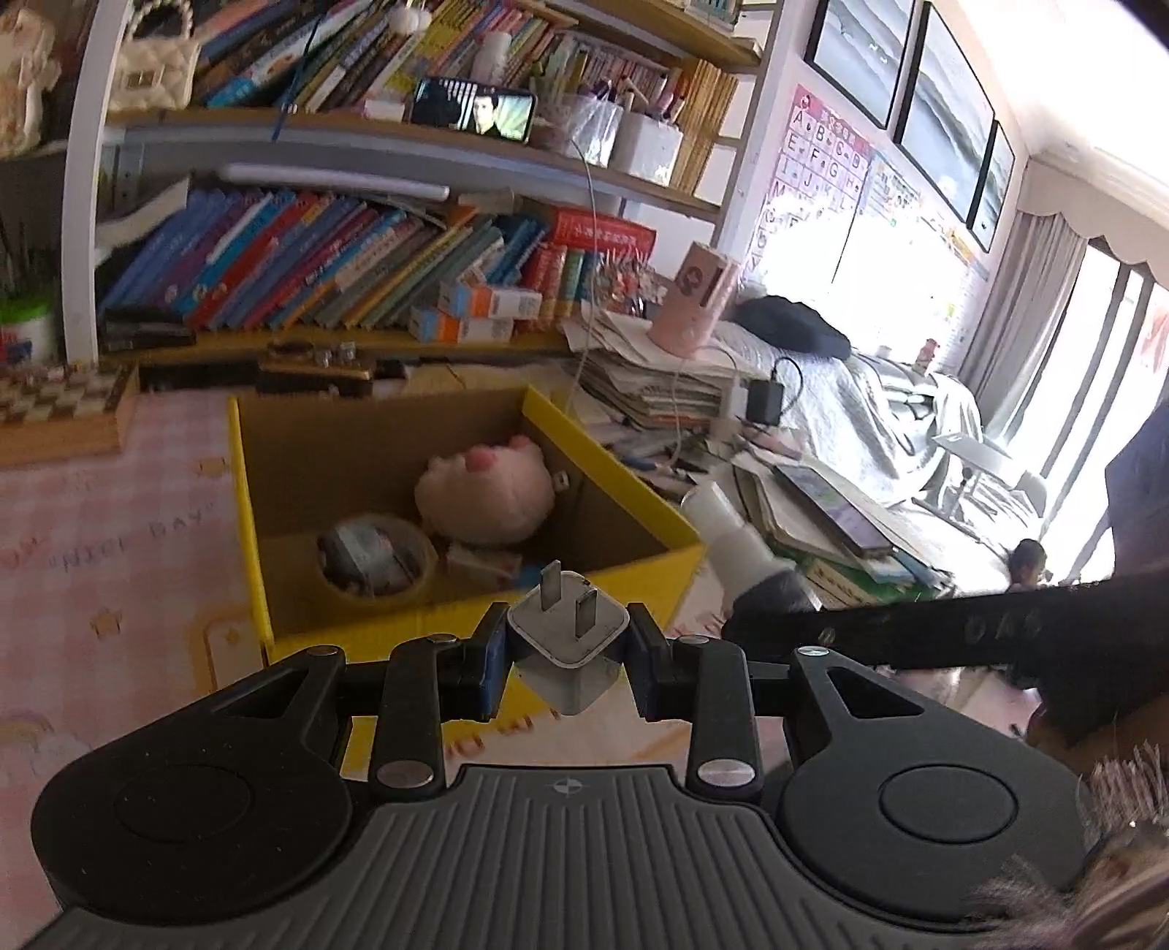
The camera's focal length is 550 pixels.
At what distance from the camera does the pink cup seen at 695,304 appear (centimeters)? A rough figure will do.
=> 72 cm.
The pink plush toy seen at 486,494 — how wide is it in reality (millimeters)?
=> 104 mm.
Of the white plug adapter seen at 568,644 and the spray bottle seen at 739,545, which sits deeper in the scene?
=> The spray bottle.
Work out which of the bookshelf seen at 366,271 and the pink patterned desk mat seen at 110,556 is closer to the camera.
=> The pink patterned desk mat.
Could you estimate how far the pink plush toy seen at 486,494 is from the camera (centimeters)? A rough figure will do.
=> 36 cm.
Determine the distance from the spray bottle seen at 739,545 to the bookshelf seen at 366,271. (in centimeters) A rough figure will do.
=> 66 cm.
